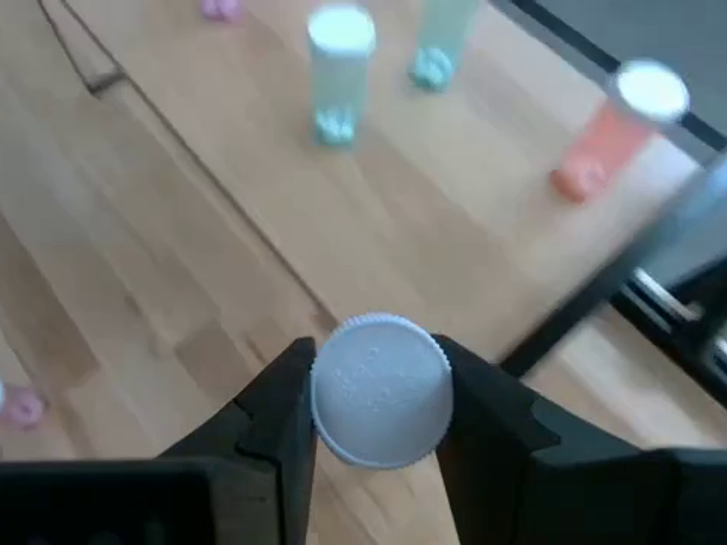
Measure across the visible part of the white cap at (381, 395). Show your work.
Physical span ≈ 2.7 cm
Opposite edges: (381, 314), (381, 468)
Apparent span = 468 - 314 = 154 px
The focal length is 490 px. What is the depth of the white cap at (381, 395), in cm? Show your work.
Distance from the camera = focal length * physical span / apparent span = 490 * 2.7 / 154 = 8.6 cm
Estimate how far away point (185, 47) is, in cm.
27.1
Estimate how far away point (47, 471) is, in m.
0.035
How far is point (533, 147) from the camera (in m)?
0.250
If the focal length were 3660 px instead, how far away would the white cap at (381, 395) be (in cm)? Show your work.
Distance from the camera = focal length * physical span / apparent span = 3660 * 2.7 / 154 = 64.2 cm
